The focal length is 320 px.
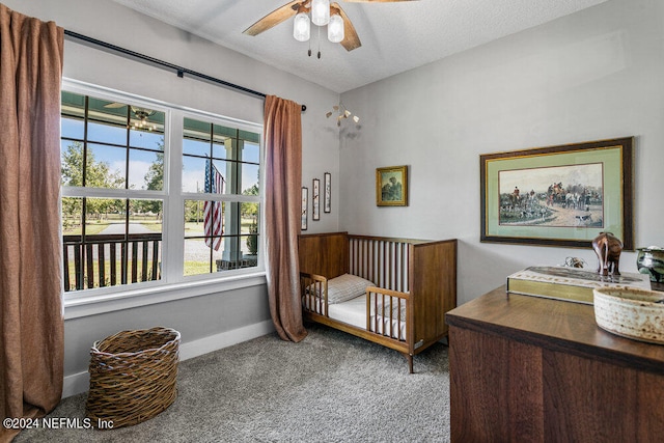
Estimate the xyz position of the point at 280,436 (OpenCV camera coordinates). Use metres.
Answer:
(-0.28, 1.17, 1.75)

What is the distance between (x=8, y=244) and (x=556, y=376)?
8.40 feet

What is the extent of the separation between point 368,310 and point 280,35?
2462mm

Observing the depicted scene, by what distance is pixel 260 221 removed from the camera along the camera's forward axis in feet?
10.9

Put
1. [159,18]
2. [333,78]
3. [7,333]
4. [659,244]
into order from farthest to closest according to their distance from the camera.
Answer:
1. [333,78]
2. [159,18]
3. [659,244]
4. [7,333]

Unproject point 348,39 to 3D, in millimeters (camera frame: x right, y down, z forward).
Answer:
(102, -1152, 2027)

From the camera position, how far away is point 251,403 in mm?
2051

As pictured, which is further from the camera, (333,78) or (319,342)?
(333,78)

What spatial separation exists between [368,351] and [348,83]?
2.88 metres

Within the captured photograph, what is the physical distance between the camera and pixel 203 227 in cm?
292

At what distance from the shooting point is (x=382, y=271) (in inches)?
136

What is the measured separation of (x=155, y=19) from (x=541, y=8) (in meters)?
2.93

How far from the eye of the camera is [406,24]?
2.54 meters

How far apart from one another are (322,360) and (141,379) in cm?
131

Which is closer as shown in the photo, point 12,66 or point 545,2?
point 12,66

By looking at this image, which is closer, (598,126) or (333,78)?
(598,126)

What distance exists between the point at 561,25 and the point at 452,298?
237cm

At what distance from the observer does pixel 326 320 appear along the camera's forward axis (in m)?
3.05

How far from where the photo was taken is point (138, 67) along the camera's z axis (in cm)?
242

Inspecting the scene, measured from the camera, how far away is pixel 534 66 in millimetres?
2586

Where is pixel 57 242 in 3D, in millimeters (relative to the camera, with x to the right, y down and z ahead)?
(-1689, 128, 1967)

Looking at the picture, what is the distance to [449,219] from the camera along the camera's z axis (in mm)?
3062

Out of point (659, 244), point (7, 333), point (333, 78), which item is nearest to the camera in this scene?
point (7, 333)
